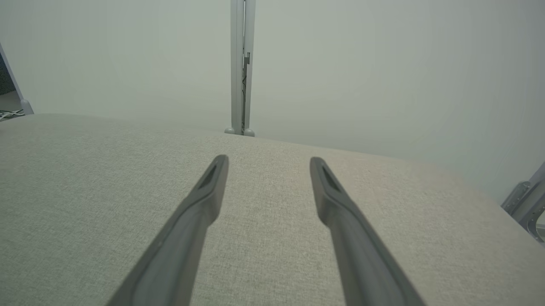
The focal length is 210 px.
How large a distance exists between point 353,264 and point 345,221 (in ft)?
0.046

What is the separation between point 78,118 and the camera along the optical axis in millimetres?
481

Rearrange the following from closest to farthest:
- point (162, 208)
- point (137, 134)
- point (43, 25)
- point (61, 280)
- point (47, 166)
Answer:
point (61, 280) < point (162, 208) < point (47, 166) < point (137, 134) < point (43, 25)

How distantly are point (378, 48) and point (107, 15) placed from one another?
84.2cm

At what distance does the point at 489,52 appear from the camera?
0.540 meters

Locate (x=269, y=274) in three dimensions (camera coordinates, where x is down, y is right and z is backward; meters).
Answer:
(0.115, -0.001, -0.191)

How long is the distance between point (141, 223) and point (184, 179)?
0.082 m

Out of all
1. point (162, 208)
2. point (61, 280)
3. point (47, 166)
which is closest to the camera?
point (61, 280)

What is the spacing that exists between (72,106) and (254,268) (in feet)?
3.445

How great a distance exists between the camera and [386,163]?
0.404 m

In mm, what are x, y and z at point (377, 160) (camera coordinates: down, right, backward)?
(19, 218, -421)

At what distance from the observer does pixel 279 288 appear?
0.596ft

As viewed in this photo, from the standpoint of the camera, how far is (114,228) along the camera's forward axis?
0.705ft

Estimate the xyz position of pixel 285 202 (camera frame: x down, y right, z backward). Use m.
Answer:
(0.068, 0.020, -0.272)

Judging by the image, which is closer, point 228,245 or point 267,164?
point 228,245

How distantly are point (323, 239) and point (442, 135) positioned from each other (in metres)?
0.687

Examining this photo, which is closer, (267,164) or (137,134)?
(267,164)

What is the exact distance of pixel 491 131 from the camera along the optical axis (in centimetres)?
63.6

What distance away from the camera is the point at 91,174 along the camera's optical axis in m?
0.286

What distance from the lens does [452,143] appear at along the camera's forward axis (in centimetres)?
67.3

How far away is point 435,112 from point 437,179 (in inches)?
15.09

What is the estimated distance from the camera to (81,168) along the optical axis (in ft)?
0.972

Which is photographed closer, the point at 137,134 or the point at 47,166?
the point at 47,166
